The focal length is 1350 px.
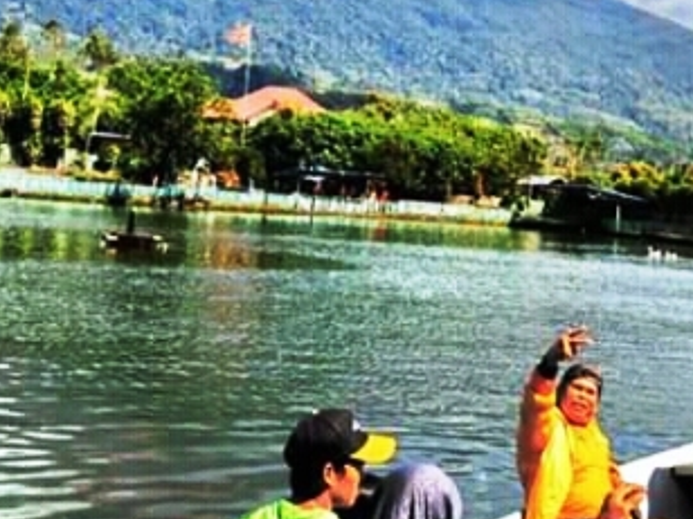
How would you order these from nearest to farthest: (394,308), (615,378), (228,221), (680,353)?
(615,378) < (680,353) < (394,308) < (228,221)

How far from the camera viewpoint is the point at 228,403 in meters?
17.2

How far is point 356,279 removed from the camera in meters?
40.9

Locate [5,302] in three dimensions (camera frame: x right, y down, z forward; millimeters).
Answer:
(-6702, 839, 27224)

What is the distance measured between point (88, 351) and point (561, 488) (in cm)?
1572

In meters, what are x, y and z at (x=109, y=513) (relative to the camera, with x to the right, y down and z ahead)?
(-1.92, 2.07, 11.20)

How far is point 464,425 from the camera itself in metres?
16.6

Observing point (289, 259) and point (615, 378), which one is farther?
point (289, 259)

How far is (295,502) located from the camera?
4.34 m

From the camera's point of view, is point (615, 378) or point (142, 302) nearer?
point (615, 378)

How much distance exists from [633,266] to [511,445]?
4782 cm

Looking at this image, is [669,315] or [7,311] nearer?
[7,311]

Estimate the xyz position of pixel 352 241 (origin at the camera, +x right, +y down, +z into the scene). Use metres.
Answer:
(0.29, -0.89, 66.82)

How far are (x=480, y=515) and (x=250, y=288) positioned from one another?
23300 mm

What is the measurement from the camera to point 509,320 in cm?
3171

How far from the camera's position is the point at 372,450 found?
438cm

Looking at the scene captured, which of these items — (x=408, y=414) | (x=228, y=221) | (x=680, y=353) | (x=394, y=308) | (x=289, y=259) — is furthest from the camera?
(x=228, y=221)

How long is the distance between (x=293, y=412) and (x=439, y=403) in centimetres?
244

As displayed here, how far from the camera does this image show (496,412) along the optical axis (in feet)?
58.3

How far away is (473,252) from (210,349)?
140 feet

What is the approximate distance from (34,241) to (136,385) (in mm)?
31149

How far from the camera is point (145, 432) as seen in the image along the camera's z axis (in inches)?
586

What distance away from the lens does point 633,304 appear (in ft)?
128
